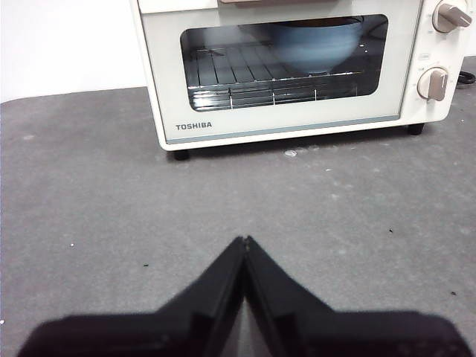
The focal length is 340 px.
Prompt: Please find the distance between the oven located at (x=290, y=111) and the gripper's fingertips. Round it.
Response: About 30 cm

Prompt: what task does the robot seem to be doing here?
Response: It's unclear from this one frame, but it may involve the toaster oven or the blue bowl inside it.

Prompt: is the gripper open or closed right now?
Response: The gripper looks closed, with its fingers meeting at the tip.

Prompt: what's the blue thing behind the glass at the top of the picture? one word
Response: Bowl

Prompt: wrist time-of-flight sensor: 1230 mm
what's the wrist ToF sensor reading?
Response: 1230 mm

